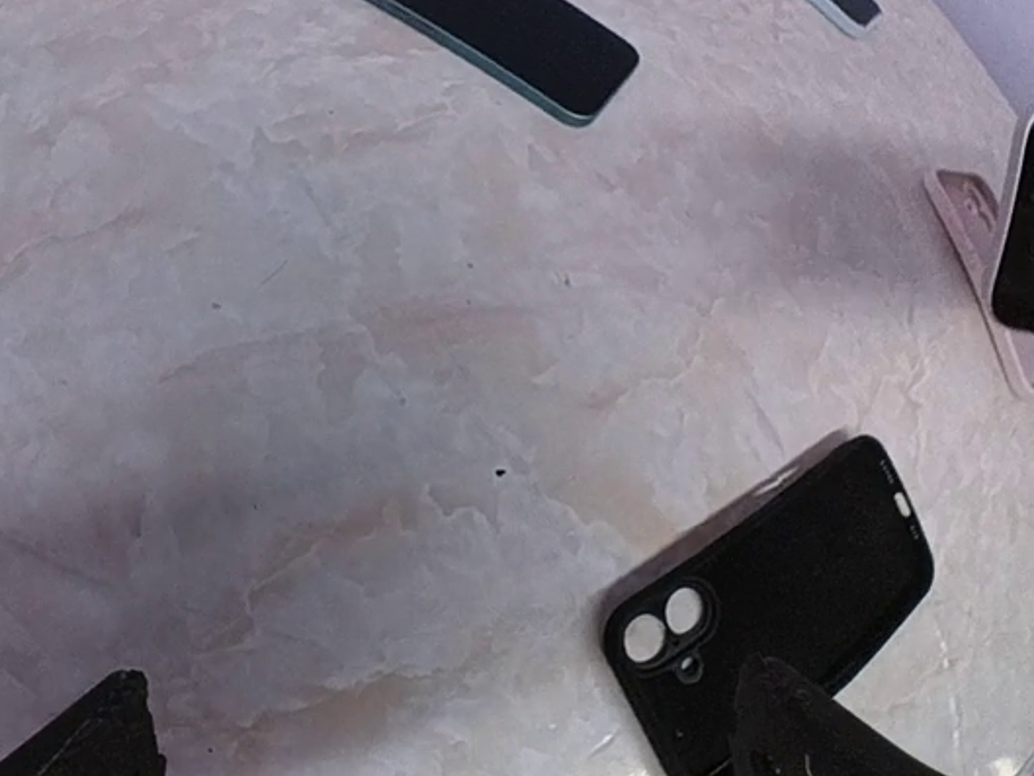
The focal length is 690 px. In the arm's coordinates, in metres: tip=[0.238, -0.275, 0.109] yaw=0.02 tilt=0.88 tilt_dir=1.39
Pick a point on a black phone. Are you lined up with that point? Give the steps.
Black phone: pixel (1027, 262)
Spot straight below the gripper: (363, 681)
Offset right in the picture ≈ 0.174 m
Offset up in the picture ≈ 0.094 m
Picture right, in the arm's axes = (cos(yaw), sin(yaw)) = (cos(0.02), sin(0.02)) = (1.000, 0.020)
Picture up, in the arm's axes = (-sin(yaw), cos(yaw)) = (-0.020, 1.000)
Move = offset right · picture right + offset up · picture up = 0.174 · (1.000, 0.020) + 0.094 · (-0.020, 1.000) = (0.172, 0.097) m
New position = tip + move = (0.238, -0.275) + (0.172, 0.097) = (0.410, -0.178) m
Length of the move = √(0.172² + 0.097²) = 0.197 m
Lined up (within 0.02 m)? 0.197 ≥ 0.02, so no
